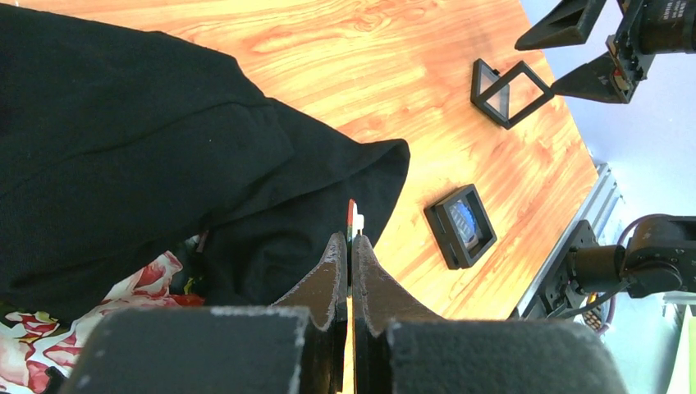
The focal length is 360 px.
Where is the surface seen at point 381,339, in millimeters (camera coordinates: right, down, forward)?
(3, 16, 42)

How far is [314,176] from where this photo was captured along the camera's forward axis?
0.252 metres

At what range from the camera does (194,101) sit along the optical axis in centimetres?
19.8

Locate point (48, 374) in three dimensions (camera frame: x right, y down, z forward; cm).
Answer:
(-11.4, 6.5, 13.0)

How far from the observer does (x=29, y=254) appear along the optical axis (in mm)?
124

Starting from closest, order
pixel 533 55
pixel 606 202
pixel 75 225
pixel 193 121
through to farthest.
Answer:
pixel 75 225 → pixel 193 121 → pixel 533 55 → pixel 606 202

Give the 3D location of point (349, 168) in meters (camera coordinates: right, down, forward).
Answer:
(-0.004, -0.024, 0.265)

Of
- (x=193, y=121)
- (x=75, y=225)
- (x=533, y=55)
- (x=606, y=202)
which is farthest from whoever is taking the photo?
(x=606, y=202)

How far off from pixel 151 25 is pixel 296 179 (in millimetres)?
145

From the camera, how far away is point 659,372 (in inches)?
24.15

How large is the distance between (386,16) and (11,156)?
358 millimetres

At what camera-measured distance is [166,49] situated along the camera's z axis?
0.200 metres

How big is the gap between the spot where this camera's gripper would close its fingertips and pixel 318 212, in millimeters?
96

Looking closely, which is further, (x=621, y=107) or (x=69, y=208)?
(x=621, y=107)

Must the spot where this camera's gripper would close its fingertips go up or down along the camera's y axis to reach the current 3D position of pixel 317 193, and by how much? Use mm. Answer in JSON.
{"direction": "up", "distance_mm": 22}

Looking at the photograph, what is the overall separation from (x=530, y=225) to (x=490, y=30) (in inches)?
11.58

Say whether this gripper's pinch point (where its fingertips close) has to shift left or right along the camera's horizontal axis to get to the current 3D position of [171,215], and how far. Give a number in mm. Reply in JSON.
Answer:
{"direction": "left", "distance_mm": 85}

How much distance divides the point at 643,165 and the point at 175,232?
2.618 ft

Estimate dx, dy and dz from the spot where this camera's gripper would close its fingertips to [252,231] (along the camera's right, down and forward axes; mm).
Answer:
(-62, 2, 72)

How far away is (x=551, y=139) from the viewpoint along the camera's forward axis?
56.7cm

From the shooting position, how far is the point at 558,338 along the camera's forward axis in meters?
0.032

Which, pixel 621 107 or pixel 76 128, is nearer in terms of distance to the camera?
pixel 76 128

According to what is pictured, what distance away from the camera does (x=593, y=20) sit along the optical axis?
12.81 inches

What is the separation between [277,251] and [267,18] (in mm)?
202

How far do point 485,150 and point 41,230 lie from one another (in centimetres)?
43.2

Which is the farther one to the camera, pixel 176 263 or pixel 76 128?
pixel 176 263

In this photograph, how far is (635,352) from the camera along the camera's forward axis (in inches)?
22.79
